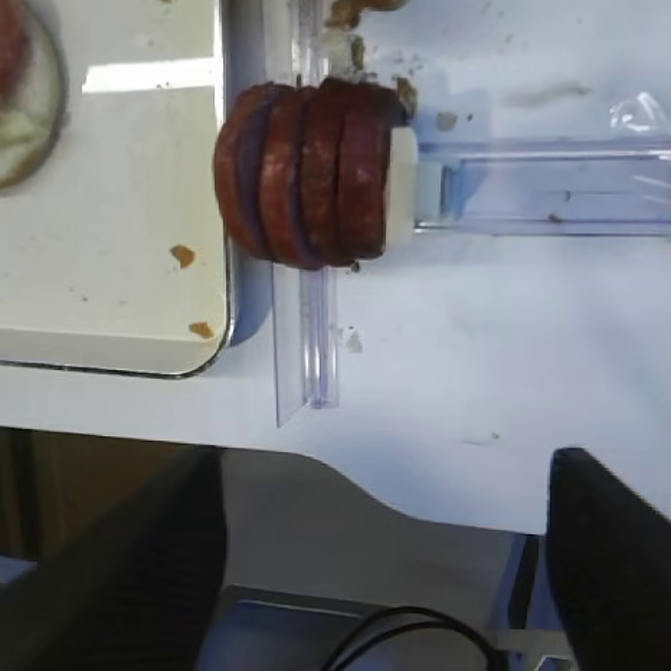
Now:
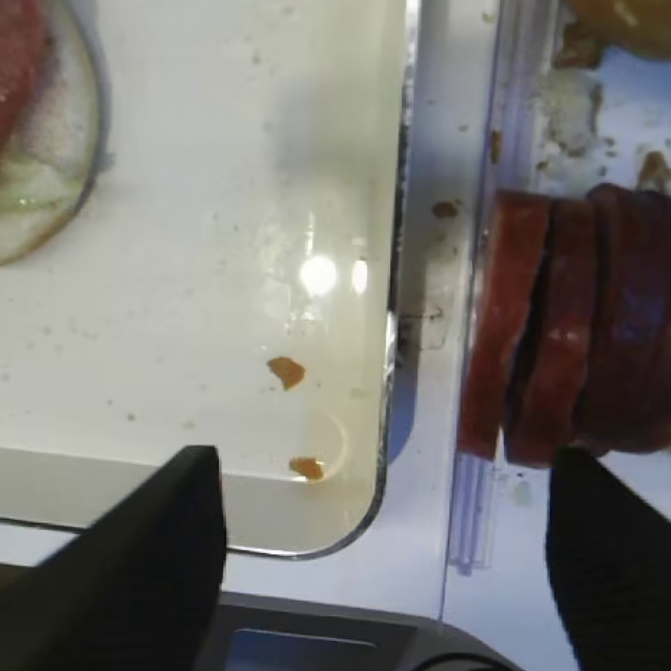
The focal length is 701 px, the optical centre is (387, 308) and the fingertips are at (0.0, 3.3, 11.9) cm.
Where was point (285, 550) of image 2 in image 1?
[172, 371]
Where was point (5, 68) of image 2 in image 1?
out of view
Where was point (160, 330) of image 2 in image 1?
[102, 233]
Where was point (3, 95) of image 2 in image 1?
out of view
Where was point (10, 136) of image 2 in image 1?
out of view
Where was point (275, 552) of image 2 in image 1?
[165, 372]
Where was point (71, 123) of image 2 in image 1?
[38, 89]
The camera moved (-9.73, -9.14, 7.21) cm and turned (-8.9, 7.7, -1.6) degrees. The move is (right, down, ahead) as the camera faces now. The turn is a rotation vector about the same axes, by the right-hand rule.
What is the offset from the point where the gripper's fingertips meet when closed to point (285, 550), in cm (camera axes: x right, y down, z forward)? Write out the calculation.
Same point in image 1: (172, 371)
Lens distortion: small
Without the rotation = (172, 371) rotated by (8.9, -7.7, 1.6) degrees = (64, 254)
Shift in y = 254 - 550 = -296 px
Pixels from centre = 254 - 308 = -54 px
Depth = (focal length · move down - pixels from centre · move ahead) / shift = (701 · (-9.14) - (-54) · 7.21) / (-296) = (-6407.14 - (-389.34)) / (-296) = -6017.8 / (-296) = 20.3 cm
Right of the camera = (x - centre x) · depth / focal length = (285 - 387) · 20.3 / 701 = -3.0 cm
Down from the camera = (y - centre y) · depth / focal length = (550 - 308) · 20.3 / 701 = 7.0 cm
Offset = (right, down, depth) - fingertips = (-3.0, 7.0, 20.3) - (0.0, 3.3, 11.9) = (-3.0, 3.7, 8.4) cm
Between the fingers? no
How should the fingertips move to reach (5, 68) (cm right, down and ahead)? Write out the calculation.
Same point in image 1: out of view, so can't triangulate
Depth ≈ 17.0 cm
Right of the camera = (x - centre x) · depth / focal length = (5 - 387) · 17.0 / 701 = -9.3 cm
Down from the camera = (y - centre y) · depth / focal length = (68 - 308) · 17.0 / 701 = -5.8 cm
Offset = (right, down, depth) - fingertips = (-9.3, -5.8, 17.0) - (0.0, 3.3, 11.9) = (-9.3, -9.1, 5.1) cm
Between the fingers? no
